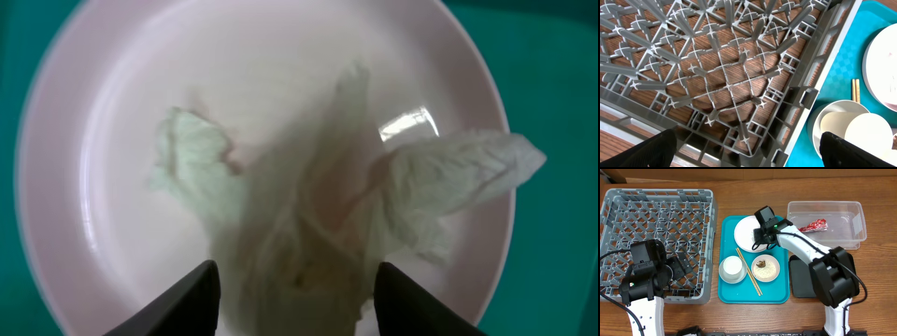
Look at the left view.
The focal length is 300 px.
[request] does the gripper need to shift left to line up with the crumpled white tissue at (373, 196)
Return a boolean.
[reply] False
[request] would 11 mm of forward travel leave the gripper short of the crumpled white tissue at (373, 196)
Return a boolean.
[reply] True
